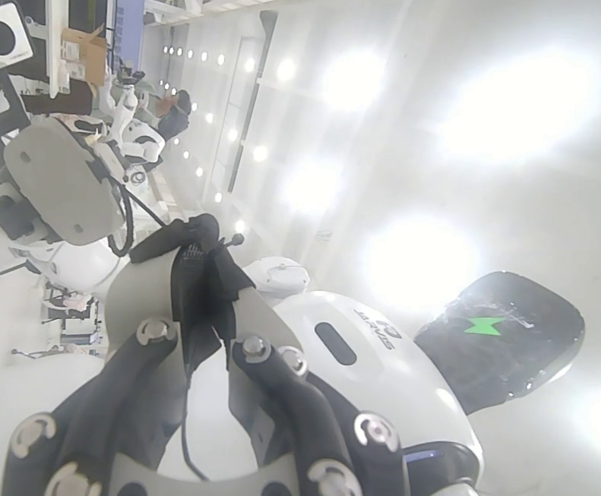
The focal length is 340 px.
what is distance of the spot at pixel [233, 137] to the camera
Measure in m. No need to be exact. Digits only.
6.60
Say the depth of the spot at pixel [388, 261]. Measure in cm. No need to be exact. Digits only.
469
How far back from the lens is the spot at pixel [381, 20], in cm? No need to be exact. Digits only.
479
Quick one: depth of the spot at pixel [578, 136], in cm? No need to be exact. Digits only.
351
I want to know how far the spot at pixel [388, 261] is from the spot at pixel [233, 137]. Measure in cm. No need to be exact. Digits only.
386
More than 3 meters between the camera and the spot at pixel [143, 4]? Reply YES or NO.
YES
